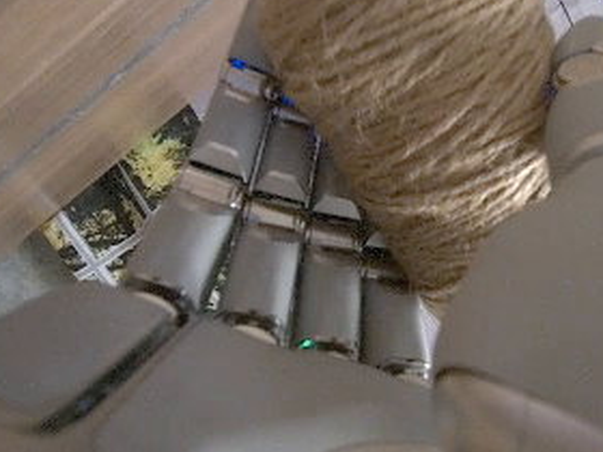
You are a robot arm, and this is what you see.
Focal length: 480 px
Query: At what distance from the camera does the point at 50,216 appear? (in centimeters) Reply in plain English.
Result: About 69.7 cm.
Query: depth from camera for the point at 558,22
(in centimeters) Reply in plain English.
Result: 53.6 cm.
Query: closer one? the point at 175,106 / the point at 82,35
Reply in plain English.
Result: The point at 82,35 is nearer.
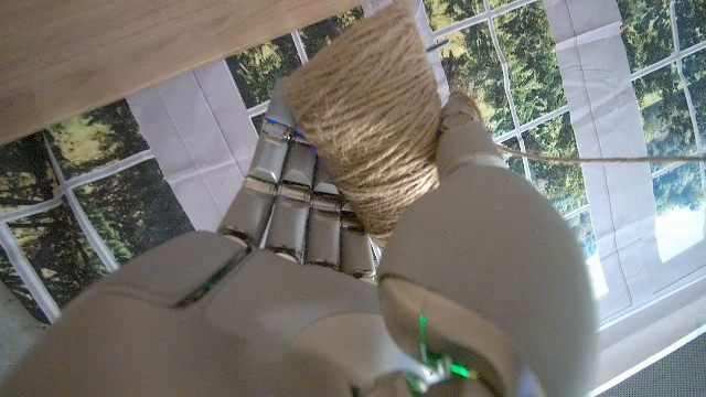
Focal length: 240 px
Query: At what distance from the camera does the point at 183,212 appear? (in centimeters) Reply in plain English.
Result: About 40.1 cm.
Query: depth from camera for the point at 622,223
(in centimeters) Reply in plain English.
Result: 53.9 cm.
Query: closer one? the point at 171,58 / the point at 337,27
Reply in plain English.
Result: The point at 171,58 is nearer.
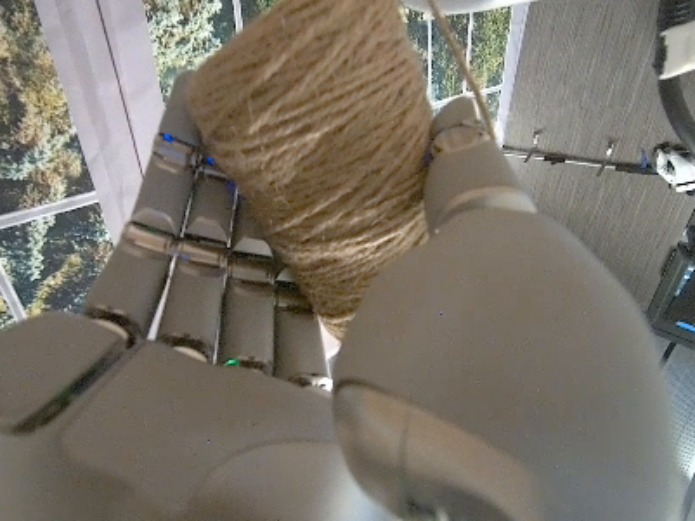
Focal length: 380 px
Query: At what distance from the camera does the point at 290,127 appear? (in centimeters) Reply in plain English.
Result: About 9.2 cm.
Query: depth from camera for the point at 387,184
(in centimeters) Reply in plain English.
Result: 10.1 cm.
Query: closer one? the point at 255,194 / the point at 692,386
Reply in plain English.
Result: The point at 255,194 is nearer.
